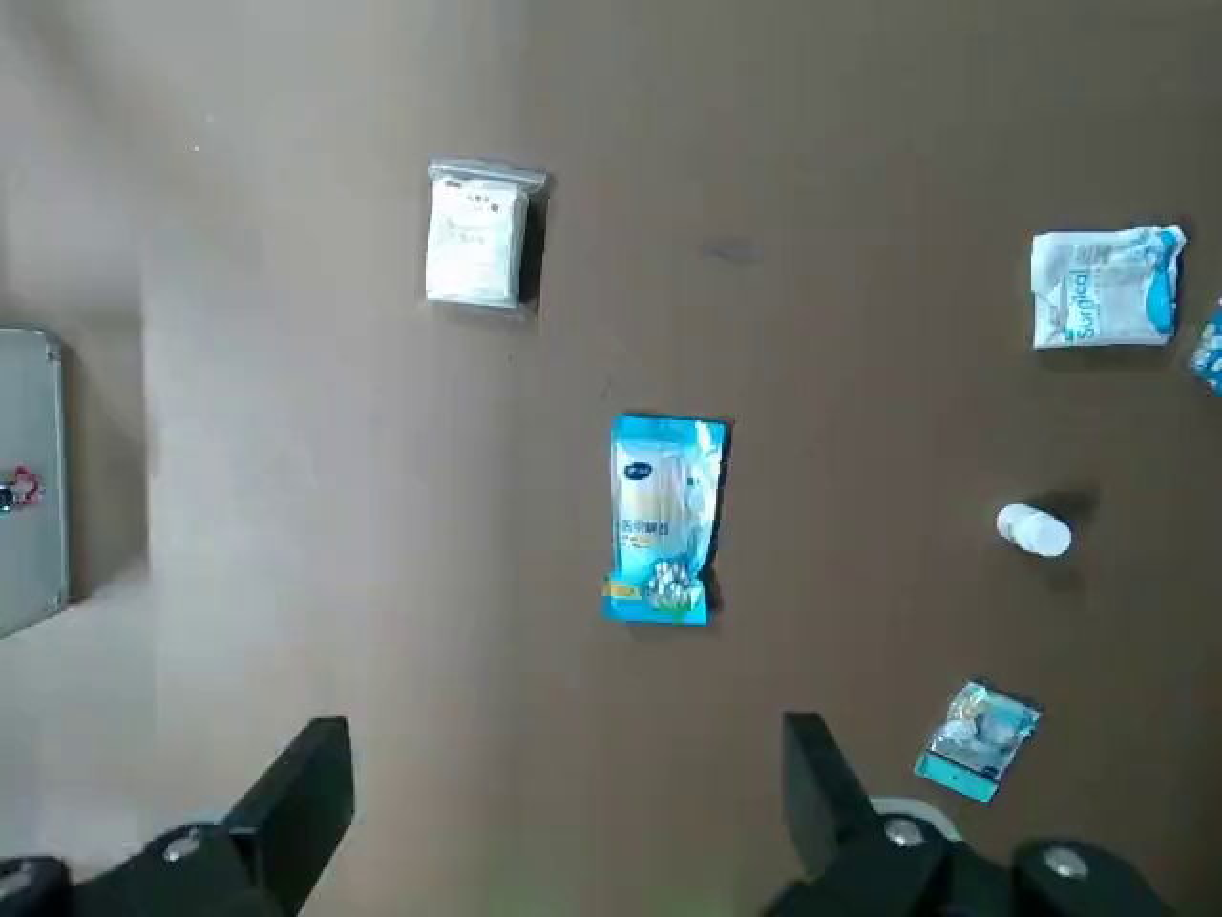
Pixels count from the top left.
Approaching the small white bottle at (1024, 526) to sweep it apart from the long teal-blue swab packet at (669, 467): come at it from the left or right, in camera terms?
a) right b) left
Answer: b
If the long teal-blue swab packet at (669, 467) is tapped gently on its left side as the camera sees it, so it shifts a bit, are the small white bottle at (1024, 526) and the long teal-blue swab packet at (669, 467) further apart or closer together afterwards?
a) further apart b) closer together
Answer: b
